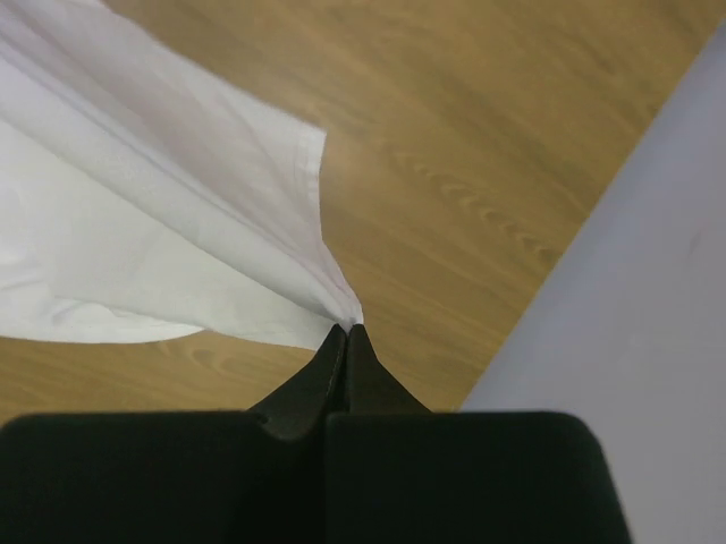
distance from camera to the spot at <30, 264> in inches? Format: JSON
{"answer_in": 11.3}
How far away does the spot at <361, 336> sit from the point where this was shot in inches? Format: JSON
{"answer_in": 5.2}
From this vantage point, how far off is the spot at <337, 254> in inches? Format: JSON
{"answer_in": 14.3}
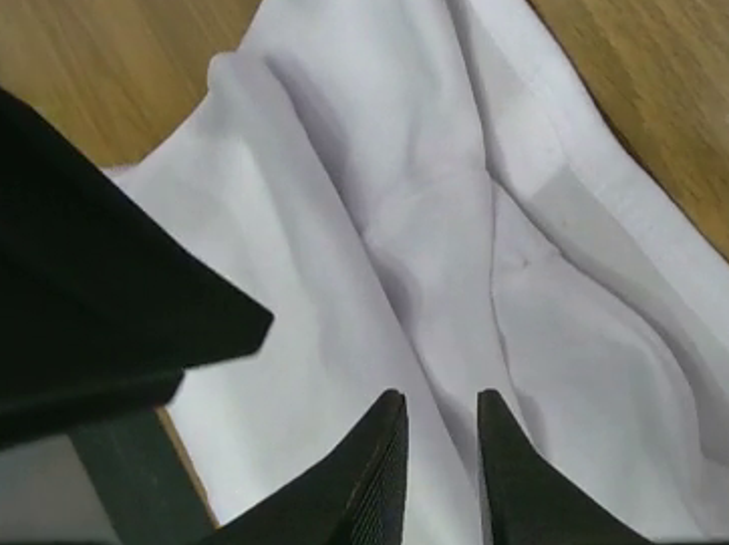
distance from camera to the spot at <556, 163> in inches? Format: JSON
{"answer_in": 8.5}
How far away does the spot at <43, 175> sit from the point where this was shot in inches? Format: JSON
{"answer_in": 6.9}
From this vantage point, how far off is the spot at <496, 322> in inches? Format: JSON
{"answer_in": 9.6}
